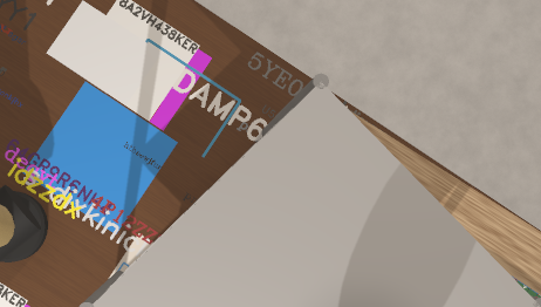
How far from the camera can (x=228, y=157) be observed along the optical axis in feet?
3.696

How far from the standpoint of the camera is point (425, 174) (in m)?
1.153

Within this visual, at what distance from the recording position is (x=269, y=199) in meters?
0.704

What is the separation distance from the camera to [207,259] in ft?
2.280

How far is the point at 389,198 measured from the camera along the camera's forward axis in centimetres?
71.5

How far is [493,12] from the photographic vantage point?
216.4 centimetres

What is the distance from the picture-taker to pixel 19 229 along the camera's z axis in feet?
3.181

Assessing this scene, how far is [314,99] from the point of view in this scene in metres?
0.714

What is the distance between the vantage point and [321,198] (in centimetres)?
70.9
